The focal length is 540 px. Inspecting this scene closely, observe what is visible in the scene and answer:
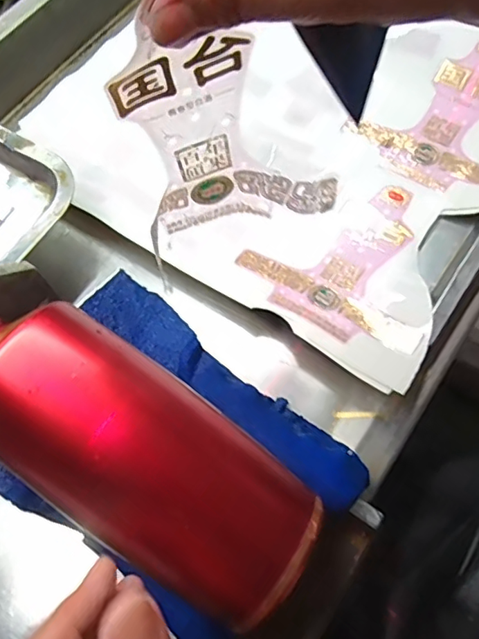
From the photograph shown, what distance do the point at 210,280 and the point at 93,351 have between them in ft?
0.44

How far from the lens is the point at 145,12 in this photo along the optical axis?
0.17m

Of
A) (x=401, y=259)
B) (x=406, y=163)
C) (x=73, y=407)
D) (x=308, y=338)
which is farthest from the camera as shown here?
(x=406, y=163)

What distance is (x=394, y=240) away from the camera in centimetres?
40.2

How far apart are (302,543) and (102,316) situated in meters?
0.22

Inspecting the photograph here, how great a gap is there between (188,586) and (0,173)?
0.32 m

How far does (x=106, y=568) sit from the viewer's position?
194mm

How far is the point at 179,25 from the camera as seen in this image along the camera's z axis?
6.75 inches

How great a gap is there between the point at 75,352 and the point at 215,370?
0.13 meters

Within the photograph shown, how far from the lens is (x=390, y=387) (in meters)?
0.33

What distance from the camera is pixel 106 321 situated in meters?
0.39

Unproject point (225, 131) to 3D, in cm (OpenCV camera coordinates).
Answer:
(-0.6, -8.3, 23.7)

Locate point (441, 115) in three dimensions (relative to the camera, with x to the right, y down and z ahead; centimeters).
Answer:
(16.6, -16.7, 44.5)

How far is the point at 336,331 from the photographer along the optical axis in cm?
35.6

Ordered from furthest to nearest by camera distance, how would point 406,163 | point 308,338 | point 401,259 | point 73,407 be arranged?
point 406,163 → point 401,259 → point 308,338 → point 73,407

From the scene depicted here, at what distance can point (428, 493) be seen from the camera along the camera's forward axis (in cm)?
39.9

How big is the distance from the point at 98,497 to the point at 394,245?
0.27 metres

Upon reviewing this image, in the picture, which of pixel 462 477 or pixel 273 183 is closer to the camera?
pixel 273 183

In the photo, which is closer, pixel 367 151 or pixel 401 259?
pixel 401 259

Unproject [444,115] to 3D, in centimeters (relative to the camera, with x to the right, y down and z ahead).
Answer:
(16.8, -16.7, 44.5)

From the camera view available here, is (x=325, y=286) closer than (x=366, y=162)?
Yes

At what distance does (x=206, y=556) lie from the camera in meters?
0.24

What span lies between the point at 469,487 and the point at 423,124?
11.25 inches
